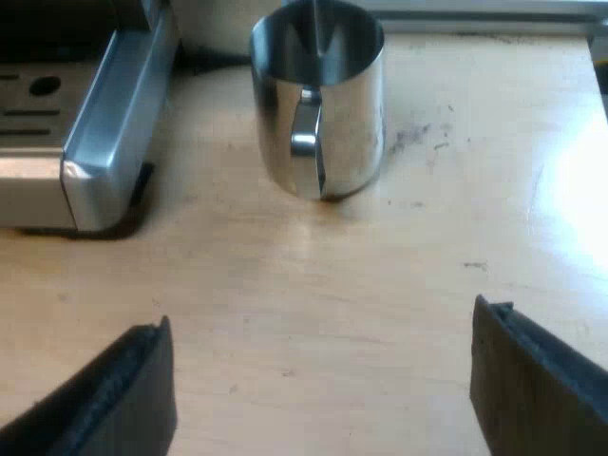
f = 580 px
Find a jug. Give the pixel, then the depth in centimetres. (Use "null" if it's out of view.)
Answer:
<318, 96>, 28.8 centimetres
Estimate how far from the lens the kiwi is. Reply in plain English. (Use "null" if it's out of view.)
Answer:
null
